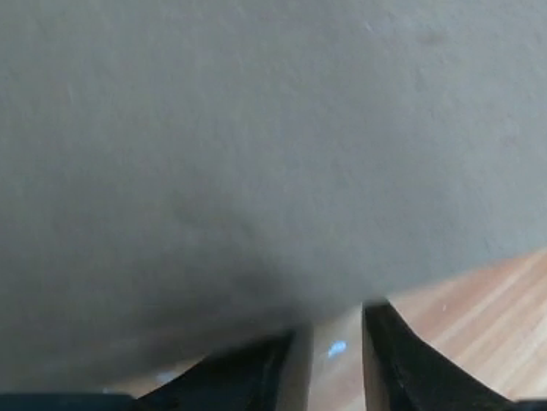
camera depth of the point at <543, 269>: 7 inches
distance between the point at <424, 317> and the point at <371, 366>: 2 inches
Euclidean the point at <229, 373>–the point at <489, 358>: 5 inches
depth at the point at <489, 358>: 7 inches
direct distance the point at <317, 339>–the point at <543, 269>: 3 inches
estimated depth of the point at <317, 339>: 6 inches
